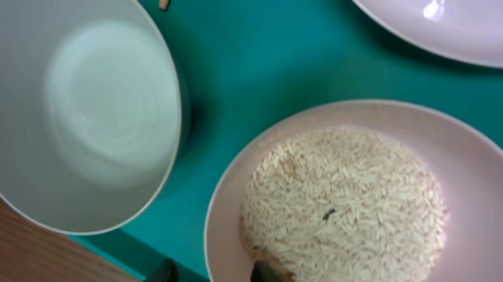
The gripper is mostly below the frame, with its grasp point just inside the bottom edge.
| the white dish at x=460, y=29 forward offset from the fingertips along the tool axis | 63 mm. |
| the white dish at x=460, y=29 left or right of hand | Right. |
